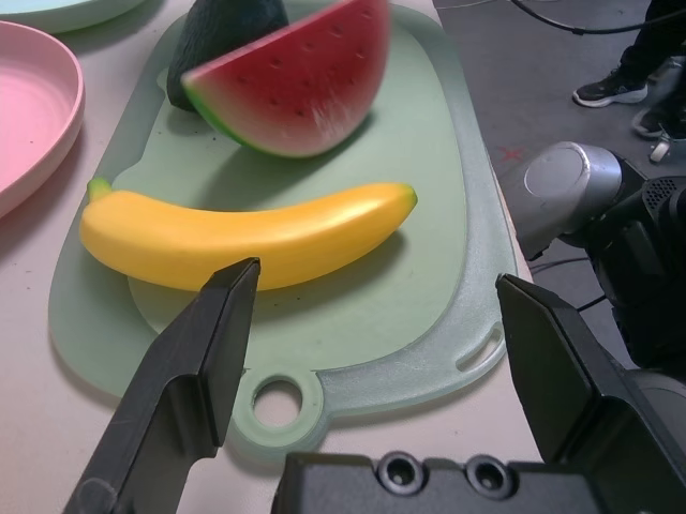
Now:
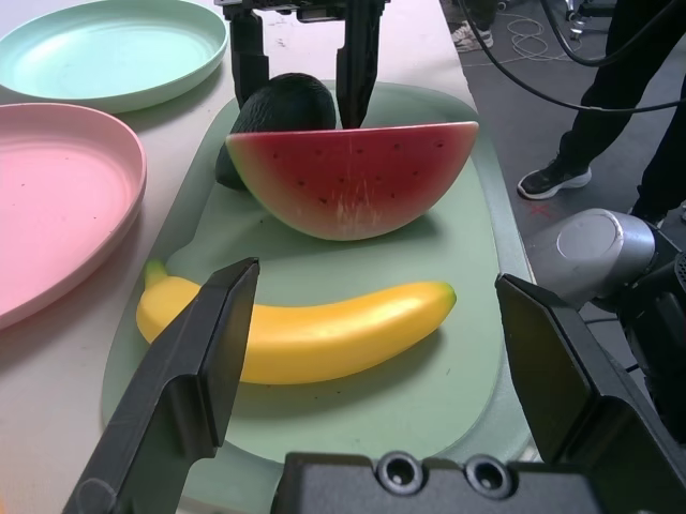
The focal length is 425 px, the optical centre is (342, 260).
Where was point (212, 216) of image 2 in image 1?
[162, 136]
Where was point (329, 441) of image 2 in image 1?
[291, 345]
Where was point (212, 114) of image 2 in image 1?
[159, 33]
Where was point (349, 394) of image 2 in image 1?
[311, 299]
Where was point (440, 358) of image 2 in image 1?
[402, 262]
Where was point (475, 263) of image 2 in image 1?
[438, 173]
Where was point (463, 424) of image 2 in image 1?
[426, 322]
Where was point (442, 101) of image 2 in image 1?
[404, 18]
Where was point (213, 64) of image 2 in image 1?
out of view
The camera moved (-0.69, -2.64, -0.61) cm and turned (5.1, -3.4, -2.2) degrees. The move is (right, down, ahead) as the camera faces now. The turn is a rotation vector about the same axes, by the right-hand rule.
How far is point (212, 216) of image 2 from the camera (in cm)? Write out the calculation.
In image 1: (162, 136)
Lens distortion: small
With the camera's turn undone = (162, 136) rotated by (-5.1, 3.4, 2.2) degrees = (199, 172)
Disparity in y = 172 − 216 = -44 px
Pixels from centre = 172 − 260 = -88 px
Depth = (focal length × move down − pixels from centre × move ahead) ÷ disparity = (425 × (-2.64) − (-88) × (-0.61)) ÷ (-44) = (-1122 − 53.68) ÷ (-44) = -1175.68 ÷ (-44) = 26.7 cm
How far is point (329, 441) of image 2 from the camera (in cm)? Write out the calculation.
In image 1: (291, 345)
Lens distortion: small
With the camera's turn undone = (291, 345) rotated by (-5.1, 3.4, 2.2) degrees = (312, 383)
Disparity in y = 383 − 441 = -58 px
Pixels from centre = 383 − 260 = 123 px
Depth = (focal length × move down − pixels from centre × move ahead) ÷ disparity = (425 × (-2.64) − 123 × (-0.61)) ÷ (-58) = (-1122 − (-75.03)) ÷ (-58) = -1046.97 ÷ (-58) = 18.1 cm
